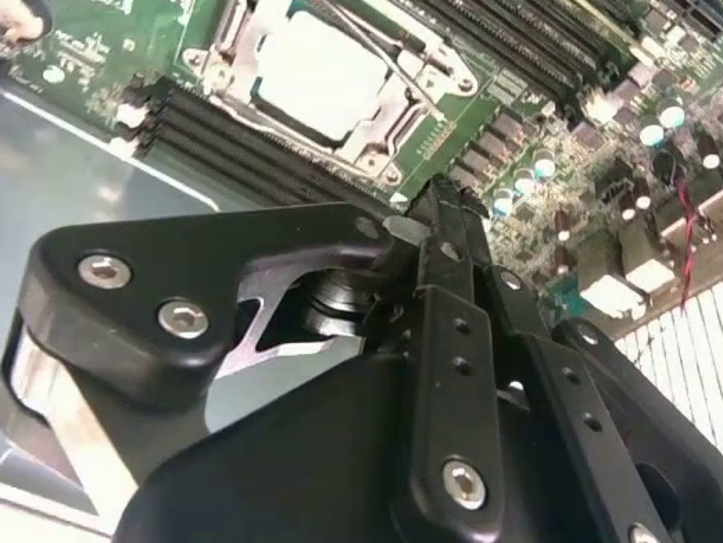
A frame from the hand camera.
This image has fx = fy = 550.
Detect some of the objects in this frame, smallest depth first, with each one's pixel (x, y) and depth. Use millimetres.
1. red black wire: [691, 215], 199 mm
2. black memory slot: [267, 171], 254 mm

